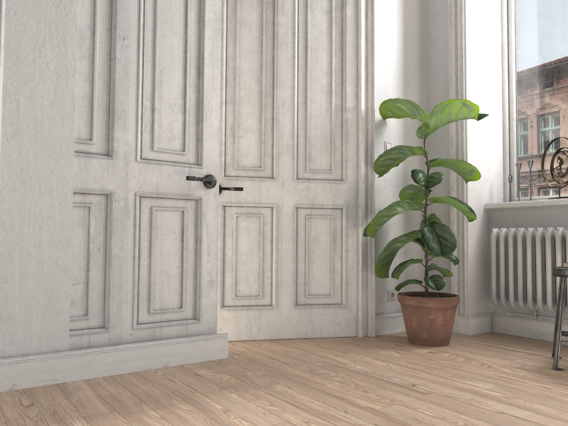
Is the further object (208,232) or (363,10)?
(363,10)

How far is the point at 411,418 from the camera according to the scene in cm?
183

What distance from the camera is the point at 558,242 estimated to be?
3.09 metres

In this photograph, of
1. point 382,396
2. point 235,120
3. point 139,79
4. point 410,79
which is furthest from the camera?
point 410,79

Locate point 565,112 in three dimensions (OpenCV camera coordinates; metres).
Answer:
(2.00, -0.74, 3.49)

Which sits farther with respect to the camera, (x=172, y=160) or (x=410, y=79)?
(x=410, y=79)

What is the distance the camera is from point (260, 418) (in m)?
1.82

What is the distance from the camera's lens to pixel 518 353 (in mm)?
2920

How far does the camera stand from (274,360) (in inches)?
106

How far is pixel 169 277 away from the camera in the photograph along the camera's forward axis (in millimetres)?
2639

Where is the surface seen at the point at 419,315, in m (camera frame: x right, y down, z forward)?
(0.85, 0.61, 3.07)

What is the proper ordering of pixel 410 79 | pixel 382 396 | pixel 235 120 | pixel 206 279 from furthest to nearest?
1. pixel 410 79
2. pixel 235 120
3. pixel 206 279
4. pixel 382 396

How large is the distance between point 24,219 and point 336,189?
1945mm

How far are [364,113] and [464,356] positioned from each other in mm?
1724

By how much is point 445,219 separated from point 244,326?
5.54ft

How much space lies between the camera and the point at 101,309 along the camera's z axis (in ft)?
7.96

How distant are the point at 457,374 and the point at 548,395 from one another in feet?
1.39

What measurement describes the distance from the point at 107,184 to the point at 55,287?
0.55m

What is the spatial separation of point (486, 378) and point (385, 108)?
1.90 meters

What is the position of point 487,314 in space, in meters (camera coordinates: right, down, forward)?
(1.49, 0.71, 3.59)

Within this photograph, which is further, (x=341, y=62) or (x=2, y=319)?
(x=341, y=62)

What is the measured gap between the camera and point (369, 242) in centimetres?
342

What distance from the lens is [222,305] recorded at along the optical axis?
3.20m
